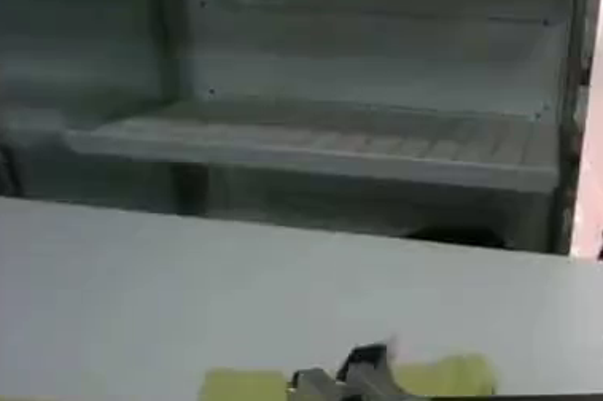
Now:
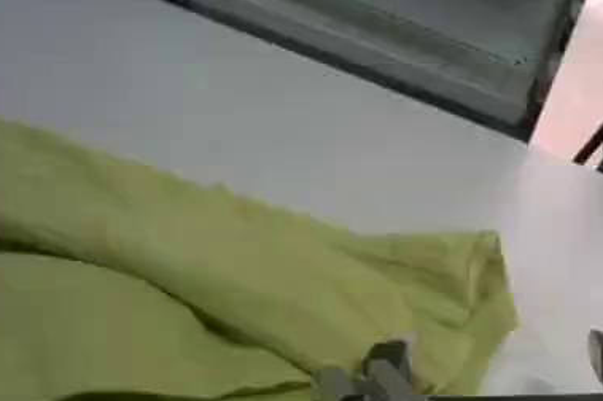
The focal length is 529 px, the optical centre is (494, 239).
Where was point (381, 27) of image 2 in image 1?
[386, 126]
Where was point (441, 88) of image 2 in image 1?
[462, 177]
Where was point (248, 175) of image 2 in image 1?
out of view
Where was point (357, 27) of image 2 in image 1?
[361, 136]
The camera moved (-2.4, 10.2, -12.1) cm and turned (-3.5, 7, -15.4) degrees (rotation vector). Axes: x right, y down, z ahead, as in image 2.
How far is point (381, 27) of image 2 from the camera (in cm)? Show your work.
Same point in image 1: (386, 126)
Lens distortion: small
With the camera's turn undone = (386, 126) rotated by (3.5, -7, 15.4) degrees = (355, 53)
Shift in x = 355 - 381 = -26 px
Pixels from centre = 355 - 494 = -139 px
Depth = (focal length × move right - pixels from centre × move ahead) / shift = (529 × (-2.4) - (-139) × (-12.1)) / (-26) = (-1269.6 - 1681.9) / (-26) = -2951.5 / (-26) = 113.5 cm
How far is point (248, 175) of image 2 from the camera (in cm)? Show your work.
Same point in image 1: out of view, so can't triangulate
Estimated depth ≈ 30.8 cm
